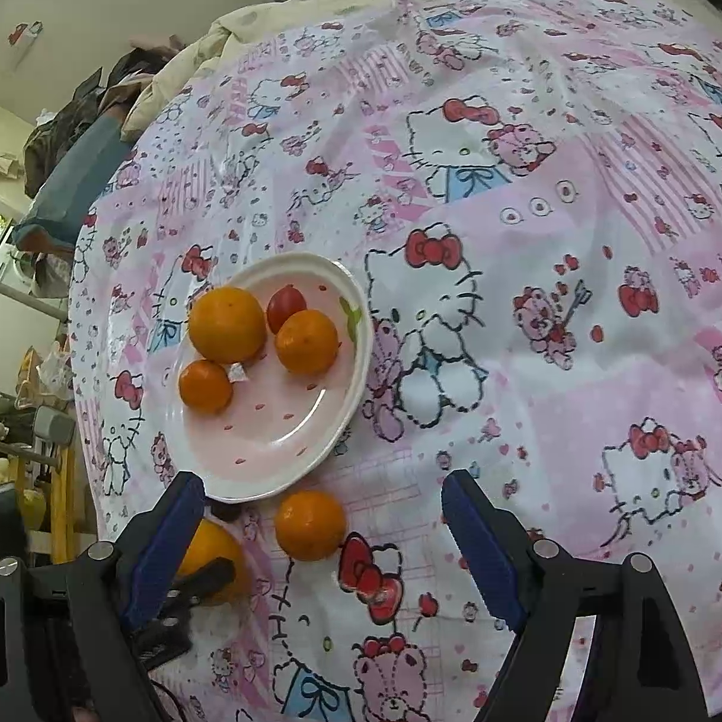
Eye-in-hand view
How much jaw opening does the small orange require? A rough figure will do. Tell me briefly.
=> The span of the small orange from edge to edge is 43 mm.
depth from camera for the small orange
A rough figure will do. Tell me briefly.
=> From the lens, the small orange is about 189 mm away.
